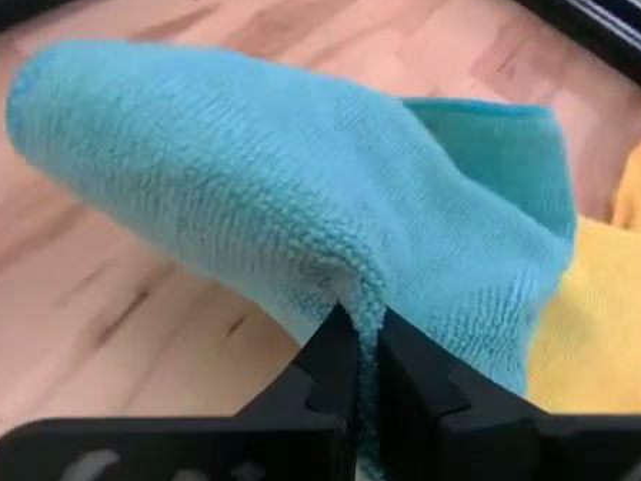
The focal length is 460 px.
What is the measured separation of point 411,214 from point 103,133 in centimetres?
8.4

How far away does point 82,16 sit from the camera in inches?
9.69

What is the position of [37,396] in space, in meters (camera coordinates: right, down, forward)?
(-0.099, 0.054, 0.159)

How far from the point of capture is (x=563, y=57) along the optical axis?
0.345 metres

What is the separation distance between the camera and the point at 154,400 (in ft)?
0.549

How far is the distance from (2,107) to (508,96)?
0.289 meters

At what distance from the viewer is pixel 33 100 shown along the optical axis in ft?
0.359

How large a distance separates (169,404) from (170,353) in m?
0.019

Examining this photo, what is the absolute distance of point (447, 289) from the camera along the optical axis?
0.132m

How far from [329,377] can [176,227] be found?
0.197 feet

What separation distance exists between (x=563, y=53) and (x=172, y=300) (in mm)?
335

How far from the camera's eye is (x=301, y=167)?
0.108 metres

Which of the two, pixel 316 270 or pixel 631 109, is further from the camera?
pixel 631 109

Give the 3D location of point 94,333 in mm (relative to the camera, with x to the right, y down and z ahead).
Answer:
(-85, 35, 173)

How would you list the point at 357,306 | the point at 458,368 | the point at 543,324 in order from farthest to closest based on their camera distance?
the point at 543,324 > the point at 357,306 > the point at 458,368

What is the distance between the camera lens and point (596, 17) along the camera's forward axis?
1.125 ft

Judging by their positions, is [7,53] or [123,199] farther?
[7,53]

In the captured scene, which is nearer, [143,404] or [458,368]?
[458,368]

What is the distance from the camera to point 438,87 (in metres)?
0.292

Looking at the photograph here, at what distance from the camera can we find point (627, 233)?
9.89 inches

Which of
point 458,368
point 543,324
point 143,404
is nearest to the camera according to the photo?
point 458,368

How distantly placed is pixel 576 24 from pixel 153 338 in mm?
370

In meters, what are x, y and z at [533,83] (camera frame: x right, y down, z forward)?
(0.147, -0.108, 0.320)
